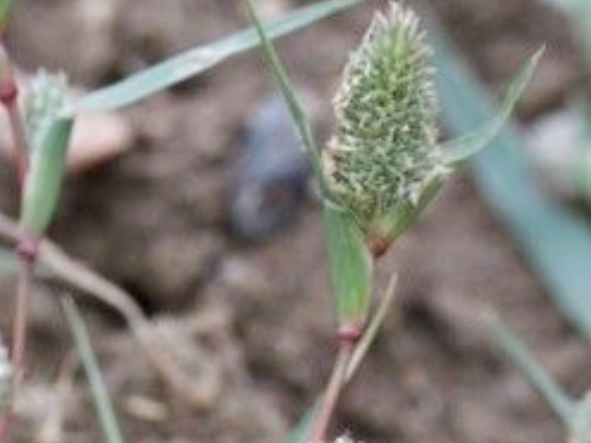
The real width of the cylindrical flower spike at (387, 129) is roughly 0.006 metres.
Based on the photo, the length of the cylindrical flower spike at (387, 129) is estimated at 0.016 metres.
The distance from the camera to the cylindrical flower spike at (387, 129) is 0.207 metres.
